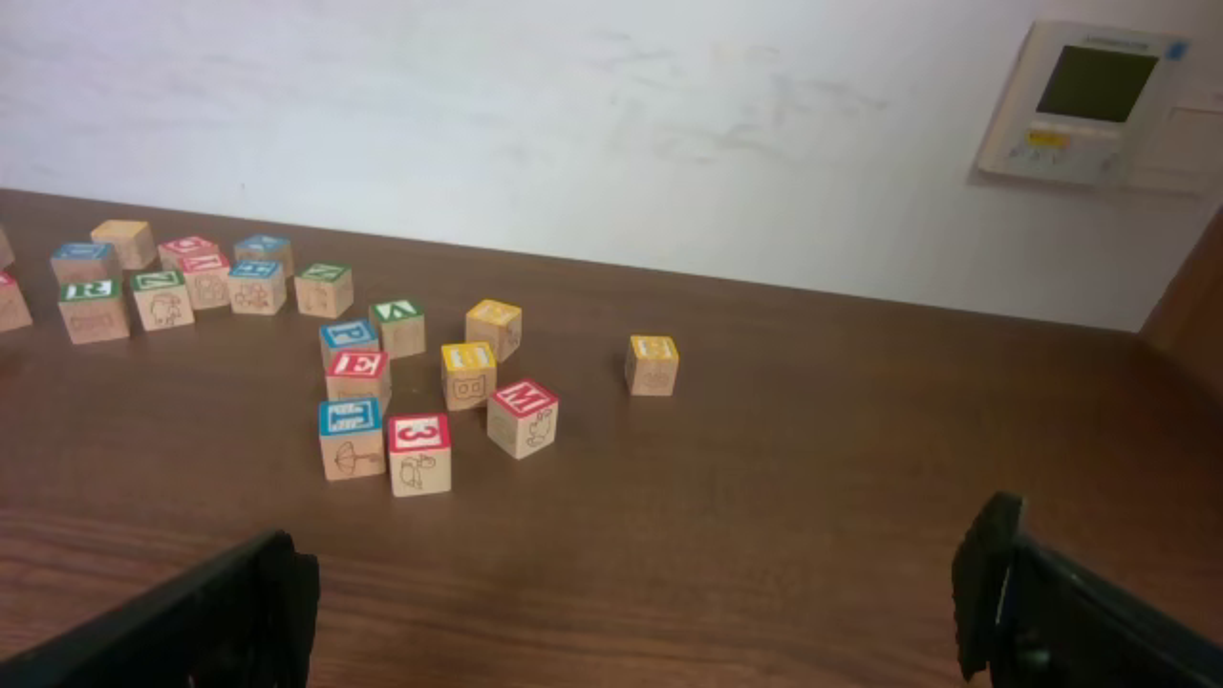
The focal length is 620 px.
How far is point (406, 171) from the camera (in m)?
0.584
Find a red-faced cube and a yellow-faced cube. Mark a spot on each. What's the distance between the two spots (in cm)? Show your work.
Red-faced cube: pixel (358, 373), depth ~ 36.5 cm
Yellow-faced cube: pixel (493, 318), depth ~ 43.9 cm
Offset across the image ~ 7.6 cm
Depth offset = 43.9 - 36.5 = 7.4 cm
Total distance = sqrt(offset across the image**2 + depth offset**2) = sqrt(7.6**2 + 7.4**2) = 10.6 cm
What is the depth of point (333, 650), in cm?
25.1
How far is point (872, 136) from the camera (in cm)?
55.5
